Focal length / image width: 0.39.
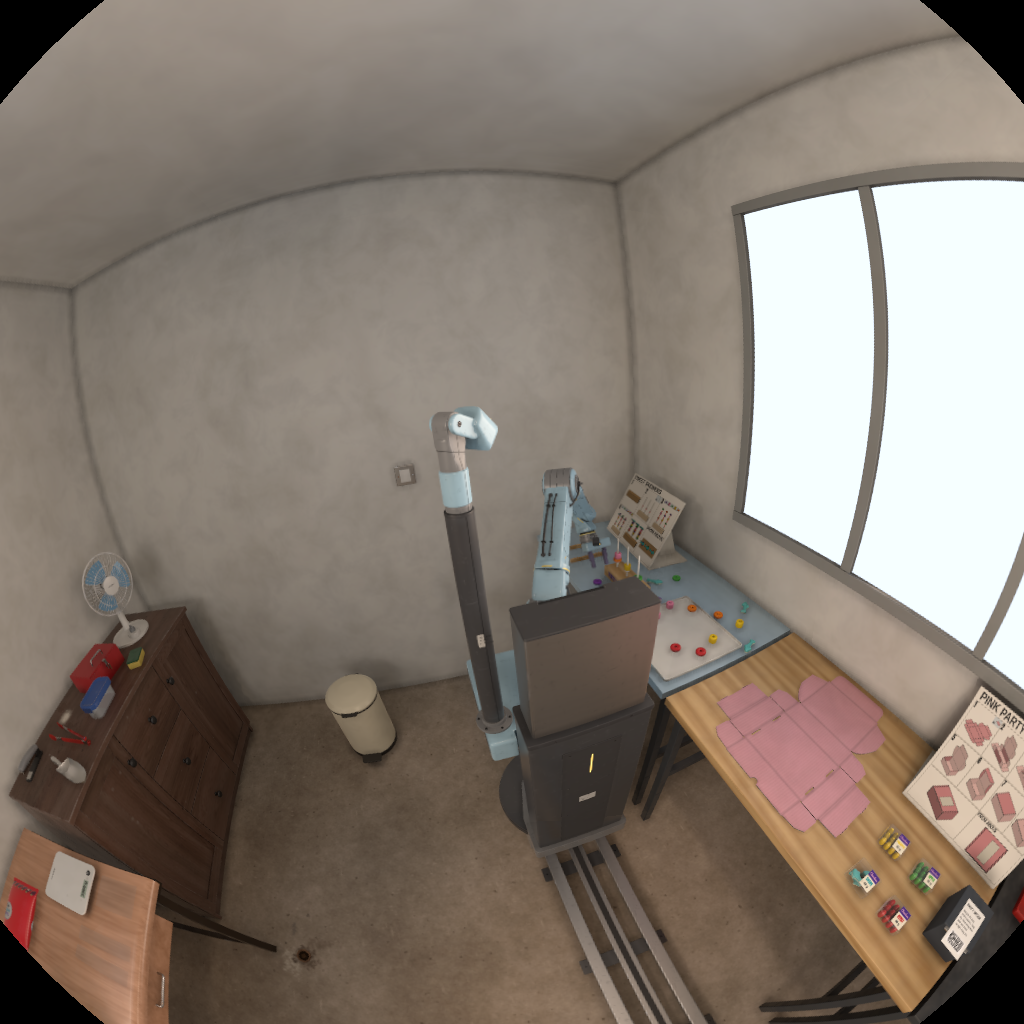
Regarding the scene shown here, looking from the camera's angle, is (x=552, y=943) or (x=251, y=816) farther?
(x=251, y=816)

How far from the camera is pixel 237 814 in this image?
1.135 metres

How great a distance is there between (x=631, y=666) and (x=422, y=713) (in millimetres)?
1533

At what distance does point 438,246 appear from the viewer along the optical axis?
132.2cm

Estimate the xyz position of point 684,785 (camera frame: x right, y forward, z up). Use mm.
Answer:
(736, 1289, -1167)

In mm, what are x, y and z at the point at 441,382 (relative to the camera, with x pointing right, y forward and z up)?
(-288, 1534, 528)

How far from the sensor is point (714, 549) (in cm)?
140.8

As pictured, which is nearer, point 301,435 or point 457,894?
point 457,894

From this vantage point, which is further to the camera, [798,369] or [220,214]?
[220,214]

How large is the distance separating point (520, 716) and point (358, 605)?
1.267 metres

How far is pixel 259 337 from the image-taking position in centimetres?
125.3

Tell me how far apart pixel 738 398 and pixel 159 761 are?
96.96 inches

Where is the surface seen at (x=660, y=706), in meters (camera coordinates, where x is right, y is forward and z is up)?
(0.439, 1.012, -0.575)

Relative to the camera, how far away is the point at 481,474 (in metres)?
1.719

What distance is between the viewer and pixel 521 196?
1313mm

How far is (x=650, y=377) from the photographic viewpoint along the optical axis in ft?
5.281

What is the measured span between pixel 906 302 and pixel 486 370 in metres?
1.480

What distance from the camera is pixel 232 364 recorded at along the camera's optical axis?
1.253 meters

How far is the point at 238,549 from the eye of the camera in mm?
1518

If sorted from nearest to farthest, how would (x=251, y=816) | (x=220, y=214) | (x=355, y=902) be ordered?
(x=355, y=902) < (x=220, y=214) < (x=251, y=816)

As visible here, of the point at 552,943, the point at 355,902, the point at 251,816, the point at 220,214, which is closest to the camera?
the point at 552,943

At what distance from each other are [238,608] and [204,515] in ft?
1.657

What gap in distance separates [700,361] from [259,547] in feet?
6.579
